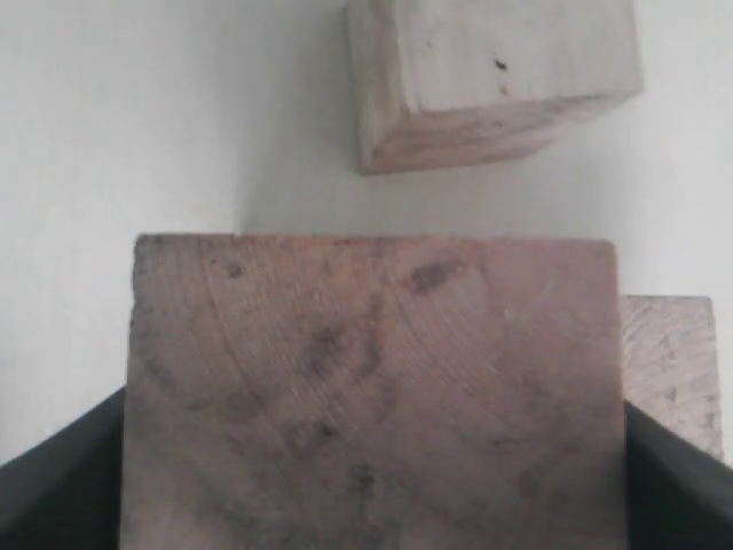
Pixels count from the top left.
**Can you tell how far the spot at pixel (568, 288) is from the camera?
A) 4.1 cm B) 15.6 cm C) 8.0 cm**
C

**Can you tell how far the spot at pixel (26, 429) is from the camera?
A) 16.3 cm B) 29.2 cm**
A

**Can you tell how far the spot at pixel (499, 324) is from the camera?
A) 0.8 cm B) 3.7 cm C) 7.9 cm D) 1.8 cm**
C

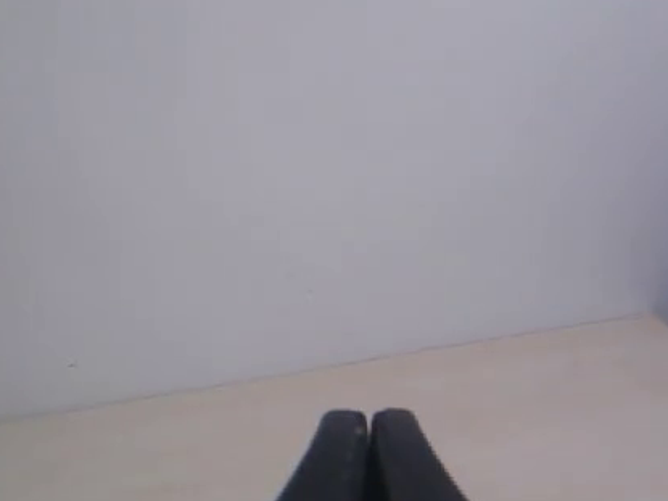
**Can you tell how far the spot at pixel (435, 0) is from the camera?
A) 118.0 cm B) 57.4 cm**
B

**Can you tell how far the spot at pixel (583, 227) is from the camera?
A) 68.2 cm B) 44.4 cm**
A

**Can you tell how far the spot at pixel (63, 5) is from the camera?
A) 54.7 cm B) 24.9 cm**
A

